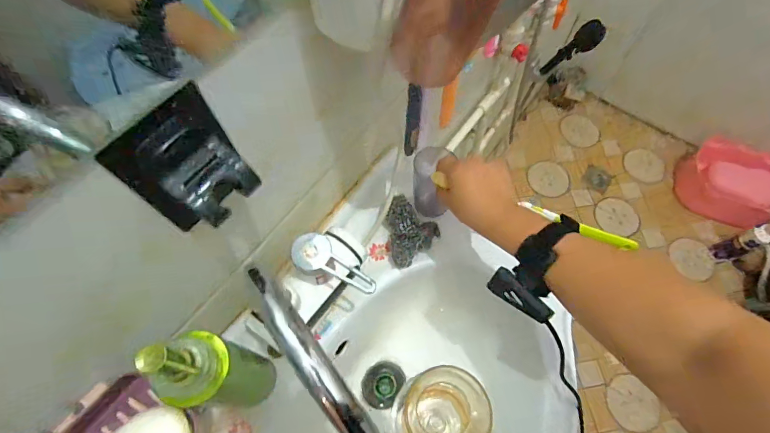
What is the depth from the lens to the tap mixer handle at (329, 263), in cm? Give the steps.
Edges: (290, 255), (376, 282)
True size across the line of sight: about 9.6 cm
Size in the image = sqrt((376 - 290)^2 + (282 - 255)^2) = 90 px
Focal length: about 390 px
Depth = focal length * true size / size in the image = 390 * 9.6 / 90 = 41.6 cm
